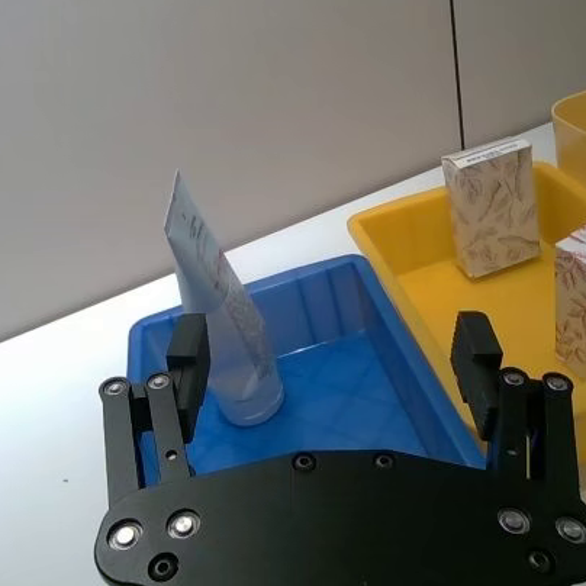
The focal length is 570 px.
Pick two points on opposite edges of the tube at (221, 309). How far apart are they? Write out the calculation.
Physical size: about 15.3 cm
Edges: (177, 173), (259, 423)
Size in the image = sqrt((259 - 177)^2 + (423 - 173)^2) = 263 px
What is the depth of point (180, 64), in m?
0.44
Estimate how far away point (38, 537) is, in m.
0.32
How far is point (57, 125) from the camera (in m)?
0.42
